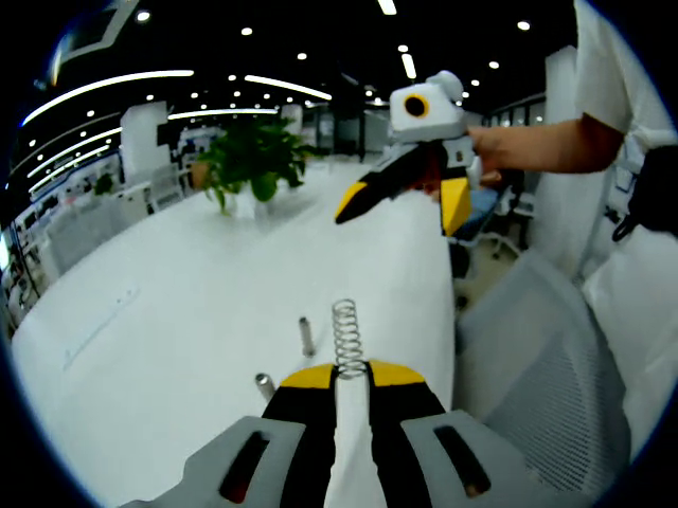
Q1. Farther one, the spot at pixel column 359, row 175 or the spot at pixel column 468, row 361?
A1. the spot at pixel column 359, row 175

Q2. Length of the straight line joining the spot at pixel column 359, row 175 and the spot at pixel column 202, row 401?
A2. 1.251 m

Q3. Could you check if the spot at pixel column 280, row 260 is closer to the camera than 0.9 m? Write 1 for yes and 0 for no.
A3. 1

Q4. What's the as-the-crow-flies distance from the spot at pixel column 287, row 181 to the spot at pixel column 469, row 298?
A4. 1.427 m

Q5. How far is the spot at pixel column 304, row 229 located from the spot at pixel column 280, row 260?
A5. 0.157 m

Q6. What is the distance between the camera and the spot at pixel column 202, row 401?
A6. 0.179 m

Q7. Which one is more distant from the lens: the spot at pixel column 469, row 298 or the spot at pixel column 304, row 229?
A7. the spot at pixel column 469, row 298

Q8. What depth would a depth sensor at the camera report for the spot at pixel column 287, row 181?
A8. 0.645 m

